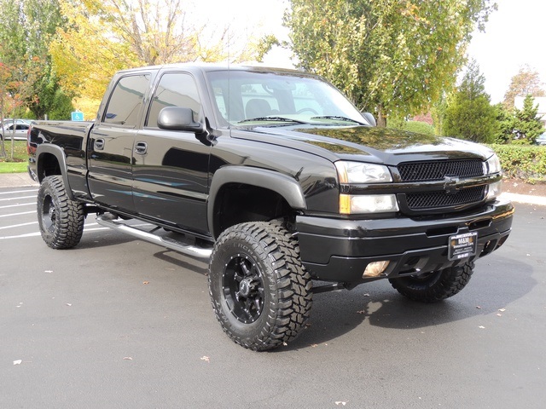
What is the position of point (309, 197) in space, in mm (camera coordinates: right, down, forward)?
(224, -45, 3506)

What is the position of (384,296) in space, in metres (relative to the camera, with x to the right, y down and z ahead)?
(1.04, 0.85, 5.29)

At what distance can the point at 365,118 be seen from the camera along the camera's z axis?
541 centimetres

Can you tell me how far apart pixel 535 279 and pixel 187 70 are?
4098mm

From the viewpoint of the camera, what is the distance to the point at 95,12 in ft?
50.3

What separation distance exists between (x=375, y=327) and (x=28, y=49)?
3233 centimetres

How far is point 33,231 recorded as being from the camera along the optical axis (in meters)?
8.05

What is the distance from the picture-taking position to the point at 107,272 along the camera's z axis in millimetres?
5910

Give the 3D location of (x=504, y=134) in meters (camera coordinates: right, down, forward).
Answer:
(8.96, -2.72, 21.97)

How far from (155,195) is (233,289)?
50.5 inches

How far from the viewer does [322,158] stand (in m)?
3.48

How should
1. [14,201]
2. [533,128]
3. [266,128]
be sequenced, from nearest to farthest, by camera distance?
[266,128] → [14,201] → [533,128]

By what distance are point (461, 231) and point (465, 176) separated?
41 centimetres

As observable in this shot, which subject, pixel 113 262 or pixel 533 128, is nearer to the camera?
pixel 113 262

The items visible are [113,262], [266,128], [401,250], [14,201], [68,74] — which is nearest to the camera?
[401,250]

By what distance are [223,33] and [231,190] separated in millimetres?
12883

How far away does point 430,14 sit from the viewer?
634 inches

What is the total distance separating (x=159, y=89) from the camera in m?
5.15

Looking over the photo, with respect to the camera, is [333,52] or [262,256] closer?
[262,256]

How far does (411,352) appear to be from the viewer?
154 inches

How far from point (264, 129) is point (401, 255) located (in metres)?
1.42

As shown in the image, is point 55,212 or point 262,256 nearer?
point 262,256

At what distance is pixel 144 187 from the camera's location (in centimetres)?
501
